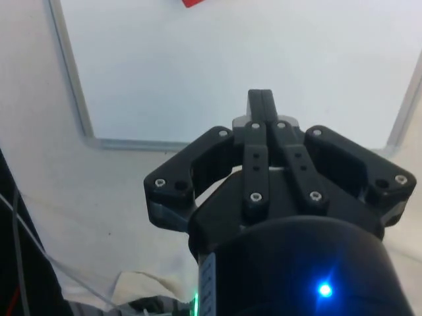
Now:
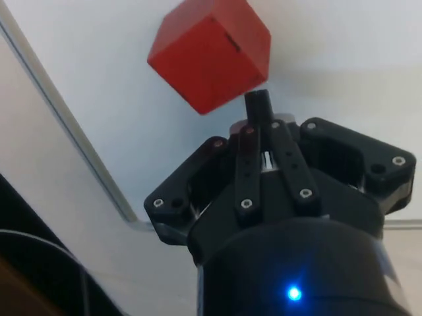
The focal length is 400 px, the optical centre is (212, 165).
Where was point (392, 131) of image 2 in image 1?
[314, 65]
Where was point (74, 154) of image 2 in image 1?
[51, 61]
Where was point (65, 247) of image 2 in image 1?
[10, 171]
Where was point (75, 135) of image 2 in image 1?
[60, 40]
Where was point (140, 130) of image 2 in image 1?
[121, 41]
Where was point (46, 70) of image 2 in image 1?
out of view
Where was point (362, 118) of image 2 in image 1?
[296, 50]
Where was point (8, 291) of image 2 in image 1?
out of view
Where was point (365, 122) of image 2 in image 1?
[297, 54]
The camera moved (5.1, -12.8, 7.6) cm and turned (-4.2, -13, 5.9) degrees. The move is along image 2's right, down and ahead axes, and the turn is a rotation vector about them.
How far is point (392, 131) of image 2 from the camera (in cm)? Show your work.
Match in image 1: (314, 65)
Lens distortion: small
Corrected for the turn = (314, 65) rotated by (4.2, 13, -5.9) degrees = (408, 7)
Shift in y = 7 - 131 = -124 px
Pixels from centre = 7 - 165 = -158 px
Depth = (focal length · move down - pixels from centre · move ahead) / shift = (400 · (-12.8) - (-158) · 7.6) / (-124) = (-5120 - (-1200.8)) / (-124) = -3919.2 / (-124) = 31.6 cm
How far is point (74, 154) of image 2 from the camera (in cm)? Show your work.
Match in image 1: (51, 61)
Lens distortion: small
Corrected for the turn = (51, 61) rotated by (4.2, 13, -5.9) degrees = (136, 49)
Shift in y = 49 - 154 = -105 px
Pixels from centre = 49 - 165 = -116 px
Depth = (focal length · move down - pixels from centre · move ahead) / shift = (400 · (-12.8) - (-116) · 7.6) / (-105) = (-5120 - (-881.6)) / (-105) = -4238.4 / (-105) = 40.4 cm
